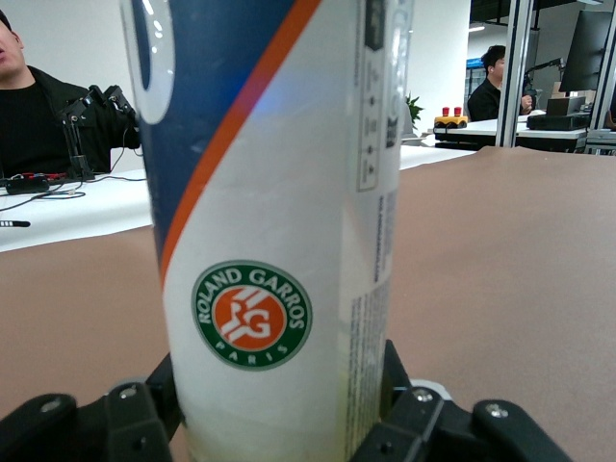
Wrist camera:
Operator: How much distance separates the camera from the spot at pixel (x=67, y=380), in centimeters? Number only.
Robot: 24.3
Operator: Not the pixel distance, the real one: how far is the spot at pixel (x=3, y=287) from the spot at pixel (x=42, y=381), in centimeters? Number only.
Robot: 19.8
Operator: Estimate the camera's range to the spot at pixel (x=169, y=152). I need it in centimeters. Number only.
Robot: 8.4
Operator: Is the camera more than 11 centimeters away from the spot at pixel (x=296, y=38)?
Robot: No.
